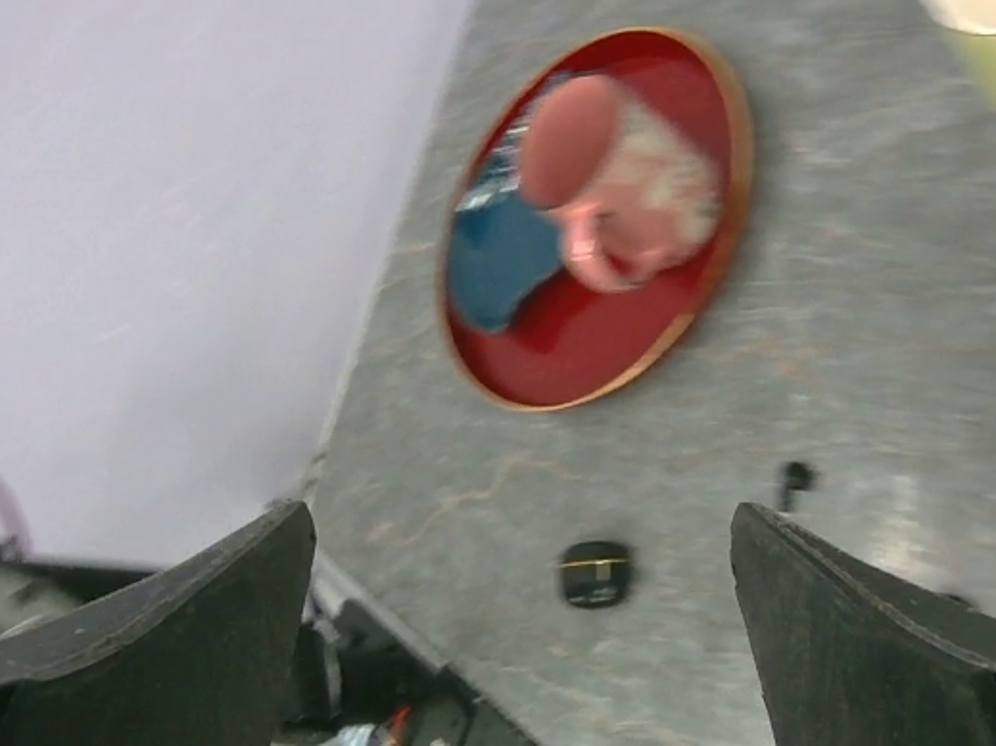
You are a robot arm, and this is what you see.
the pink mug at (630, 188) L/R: Right.
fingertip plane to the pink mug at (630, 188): 0.303 meters.
